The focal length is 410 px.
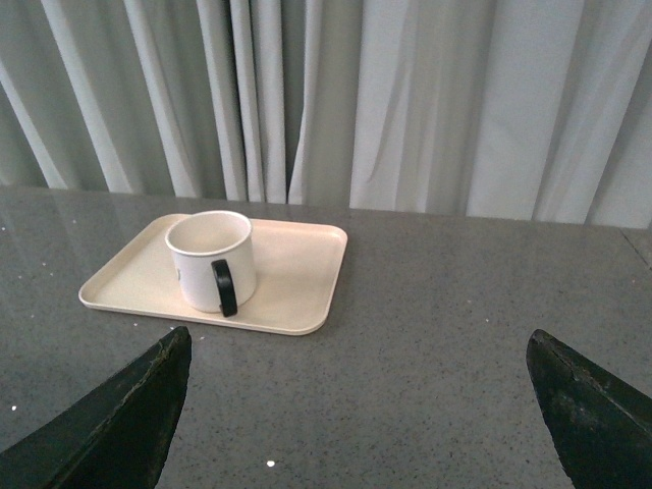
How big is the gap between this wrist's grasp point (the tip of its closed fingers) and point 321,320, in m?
0.35

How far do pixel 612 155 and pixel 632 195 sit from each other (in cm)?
7.1

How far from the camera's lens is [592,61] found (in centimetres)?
49.2

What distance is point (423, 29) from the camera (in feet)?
1.66

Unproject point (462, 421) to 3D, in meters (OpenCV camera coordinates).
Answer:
(0.116, 0.148, 0.346)

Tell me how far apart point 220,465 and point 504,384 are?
262mm

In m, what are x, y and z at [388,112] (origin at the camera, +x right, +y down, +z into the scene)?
(0.087, -0.192, 0.567)

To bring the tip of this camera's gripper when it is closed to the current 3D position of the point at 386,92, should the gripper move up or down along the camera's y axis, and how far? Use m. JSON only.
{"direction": "up", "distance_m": 0.236}

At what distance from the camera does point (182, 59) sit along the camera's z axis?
619mm

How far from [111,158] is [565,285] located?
0.74m

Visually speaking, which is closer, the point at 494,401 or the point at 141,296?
the point at 494,401

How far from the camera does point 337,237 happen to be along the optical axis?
599 millimetres

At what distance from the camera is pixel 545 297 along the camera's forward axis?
0.48 m

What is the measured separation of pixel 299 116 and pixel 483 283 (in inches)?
14.35

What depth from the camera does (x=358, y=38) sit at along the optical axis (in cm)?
55.3

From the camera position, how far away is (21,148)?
777 mm

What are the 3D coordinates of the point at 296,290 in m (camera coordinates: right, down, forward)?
(-0.036, 0.051, 0.498)

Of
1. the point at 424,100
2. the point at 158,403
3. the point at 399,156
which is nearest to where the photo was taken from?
the point at 158,403

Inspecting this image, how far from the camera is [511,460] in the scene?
1.040ft

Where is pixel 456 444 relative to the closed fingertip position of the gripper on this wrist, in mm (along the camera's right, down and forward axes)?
(99, 137, 228)

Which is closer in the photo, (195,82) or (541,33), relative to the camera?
(541,33)

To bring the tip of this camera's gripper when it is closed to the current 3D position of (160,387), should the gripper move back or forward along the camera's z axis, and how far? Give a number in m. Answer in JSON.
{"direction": "back", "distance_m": 0.019}

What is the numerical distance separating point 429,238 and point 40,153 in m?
0.71

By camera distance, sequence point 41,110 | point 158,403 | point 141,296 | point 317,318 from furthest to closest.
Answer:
point 41,110
point 141,296
point 317,318
point 158,403

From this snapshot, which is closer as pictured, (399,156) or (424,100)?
(424,100)

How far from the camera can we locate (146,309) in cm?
47.2

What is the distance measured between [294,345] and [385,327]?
10.1 cm
